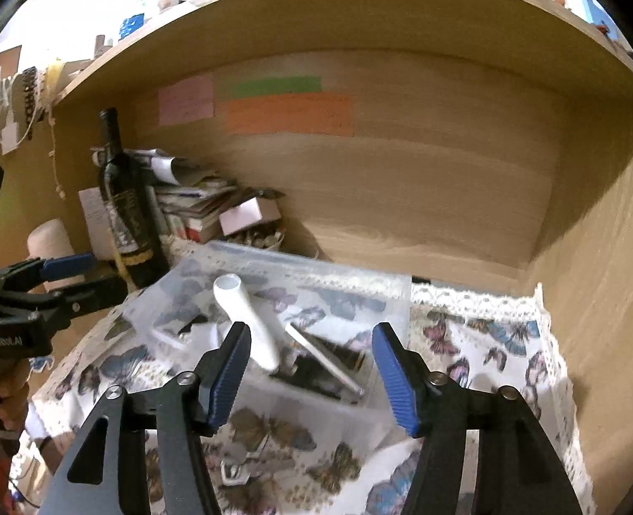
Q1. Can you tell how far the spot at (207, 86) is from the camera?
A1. 34.8cm

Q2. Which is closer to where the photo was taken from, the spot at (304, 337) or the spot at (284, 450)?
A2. The spot at (284, 450)

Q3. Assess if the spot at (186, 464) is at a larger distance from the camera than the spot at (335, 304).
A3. No

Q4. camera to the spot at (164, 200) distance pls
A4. 33.8cm

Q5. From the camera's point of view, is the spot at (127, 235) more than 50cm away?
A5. No

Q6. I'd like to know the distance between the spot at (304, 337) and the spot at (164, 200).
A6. 28.8cm

